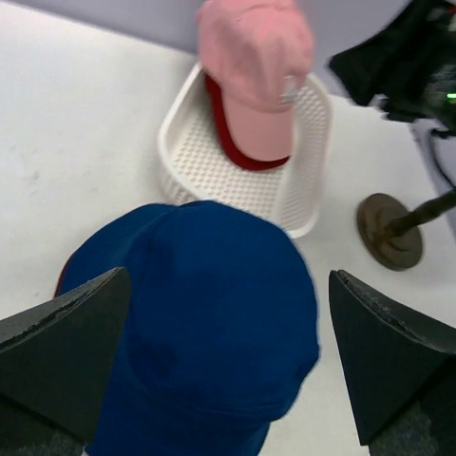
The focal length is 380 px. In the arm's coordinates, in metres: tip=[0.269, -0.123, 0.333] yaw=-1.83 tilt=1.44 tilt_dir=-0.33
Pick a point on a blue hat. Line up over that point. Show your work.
Blue hat: pixel (218, 351)
Going straight down, the gripper lands at: (164, 328)
Gap right in the picture: about 0.033 m
Gap up in the picture: about -0.010 m
Picture right, in the arm's axes = (cos(yaw), sin(yaw)) = (cos(-1.83), sin(-1.83)) = (-0.256, -0.967)
Picture up, in the arm's axes = (-sin(yaw), cos(yaw)) = (0.967, -0.256)
Move = gap right * picture right + gap up * picture up = 0.033 * (-0.256, -0.967) + (-0.010) * (0.967, -0.256) = (-0.018, -0.029) m
New position = tip + move = (0.269, -0.123) + (-0.018, -0.029) = (0.251, -0.152) m
Length of the move = sqrt((-0.018)^2 + (-0.029)^2) = 0.034 m
Lined up before the move (within 0.02 m)? 0.034 >= 0.02, so no
